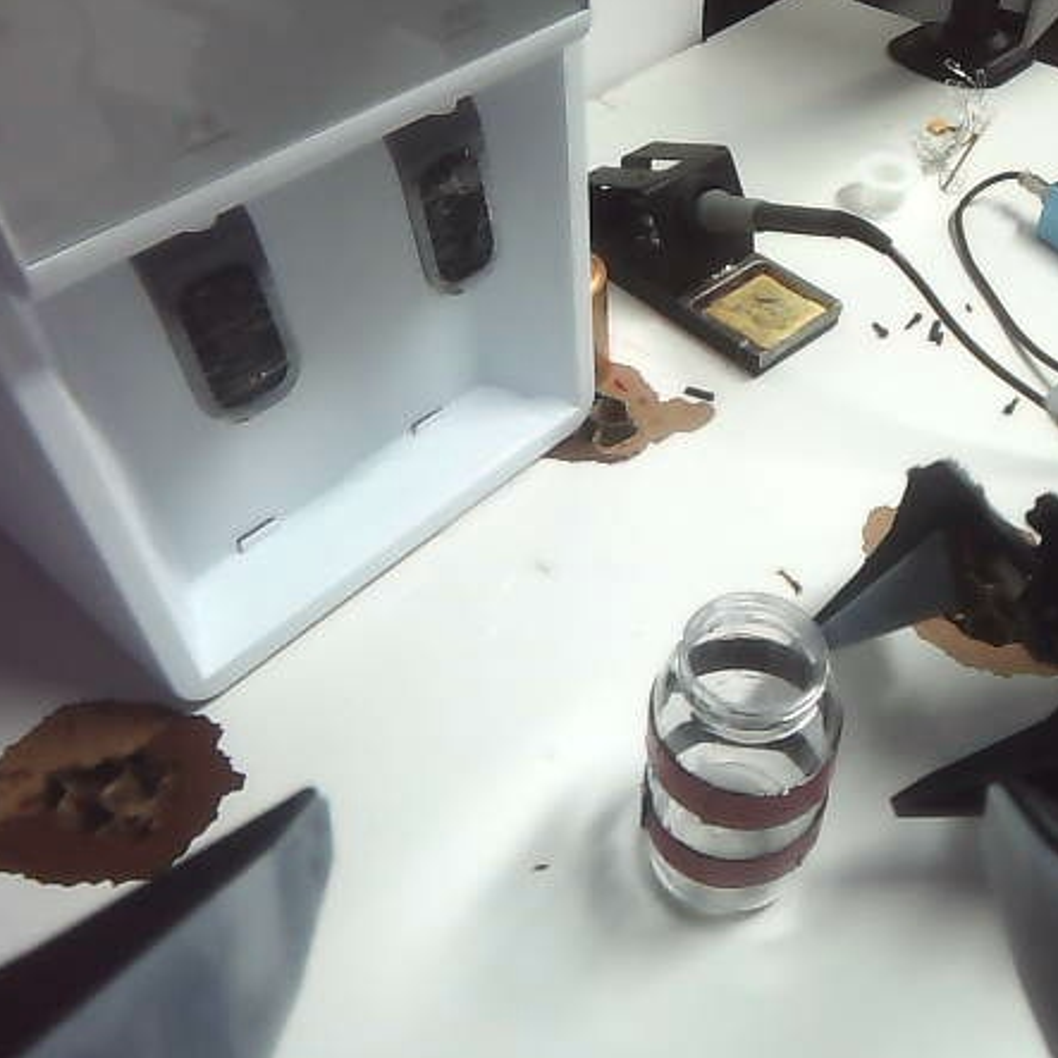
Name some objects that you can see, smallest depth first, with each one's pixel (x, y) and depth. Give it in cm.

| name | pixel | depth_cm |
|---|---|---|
| clear glass jar | [746, 724] | 31.2 |
| brown stone coaster | [629, 416] | 56.0 |
| white tape roll | [882, 182] | 68.5 |

